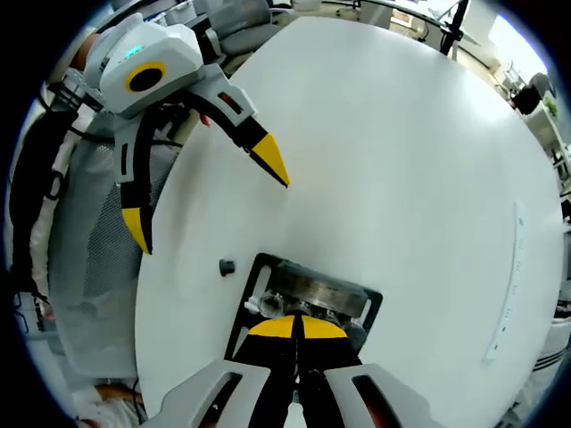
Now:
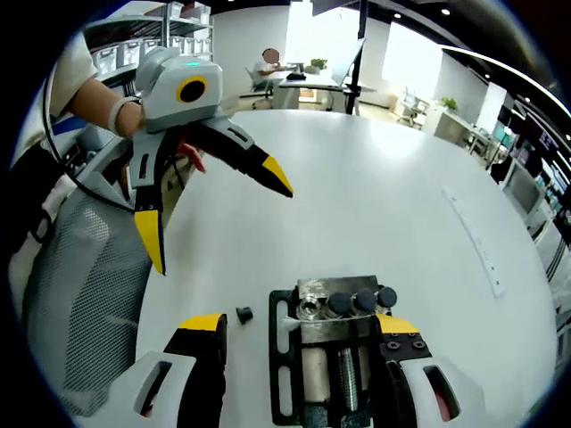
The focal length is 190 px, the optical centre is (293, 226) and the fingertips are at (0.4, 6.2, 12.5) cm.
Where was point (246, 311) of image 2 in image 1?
[229, 266]
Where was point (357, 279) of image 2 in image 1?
[344, 292]
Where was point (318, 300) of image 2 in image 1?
[284, 300]
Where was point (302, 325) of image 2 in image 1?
[260, 314]
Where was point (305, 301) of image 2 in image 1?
[271, 296]
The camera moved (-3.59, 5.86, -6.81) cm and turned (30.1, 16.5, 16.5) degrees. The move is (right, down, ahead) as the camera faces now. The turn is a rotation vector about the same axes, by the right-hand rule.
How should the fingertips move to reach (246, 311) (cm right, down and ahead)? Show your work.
Match in image 1: (229, 266)
Lens distortion: small
With the camera's turn undone = (229, 266) rotated by (-30.1, -16.5, -16.5) degrees = (160, 462)
Disparity in y = 462 - 311 = 151 px
Pixels from centre = 462 - 226 = 236 px
Depth = (focal length · move down - pixels from centre · move ahead) / disparity = (190 · 5.86 - 236 · (-6.81)) / 151 = (1113.4 - (-1607.16)) / 151 = 2720.56 / 151 = 18.0 cm
Right of the camera ≈ -4.9 cm
Down from the camera ≈ 8.9 cm
Offset = (right, down, depth) - fingertips = (-4.9, 8.9, 18.0) - (0.4, 6.2, 12.5) = (-5.3, 2.7, 5.5) cm
Between the fingers? no
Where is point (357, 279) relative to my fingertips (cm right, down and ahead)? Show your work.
Match in image 1: (344, 292)
Lens distortion: small
With the camera's turn undone = (344, 292) rotated by (-30.1, -16.5, -16.5) degrees = (336, 416)
Disparity in y = 416 - 279 = 137 px
Pixels from centre = 416 - 226 = 190 px
Depth = (focal length · move down - pixels from centre · move ahead) / disparity = (190 · 5.86 - 190 · (-6.81)) / 137 = (1113.4 - (-1293.9)) / 137 = 2407.3 / 137 = 17.6 cm
Right of the camera ≈ 6.3 cm
Down from the camera ≈ 5.3 cm
Offset = (right, down, depth) - fingertips = (6.3, 5.3, 17.6) - (0.4, 6.2, 12.5) = (5.9, -0.9, 5.1) cm
Between the fingers? no
